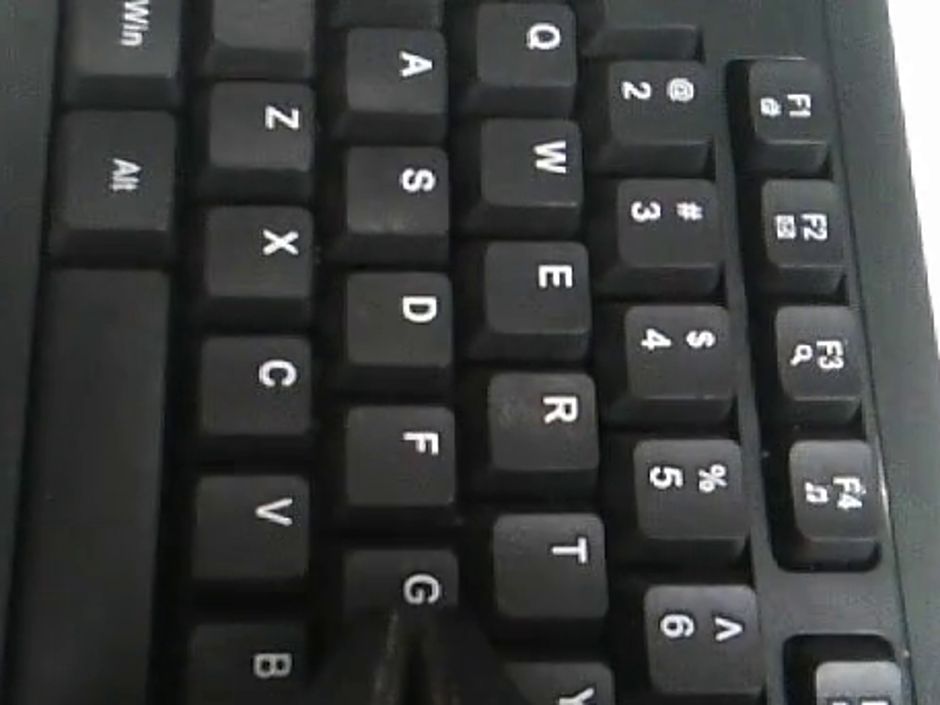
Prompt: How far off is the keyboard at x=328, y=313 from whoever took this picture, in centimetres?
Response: Looks like 13.9 centimetres.

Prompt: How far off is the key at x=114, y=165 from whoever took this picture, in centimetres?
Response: Looks like 14.2 centimetres.

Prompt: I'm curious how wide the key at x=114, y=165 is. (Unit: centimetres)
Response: Around 1.7 centimetres, I'd say.

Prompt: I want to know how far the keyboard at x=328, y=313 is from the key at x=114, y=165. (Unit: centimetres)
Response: Approximately 3.6 centimetres.

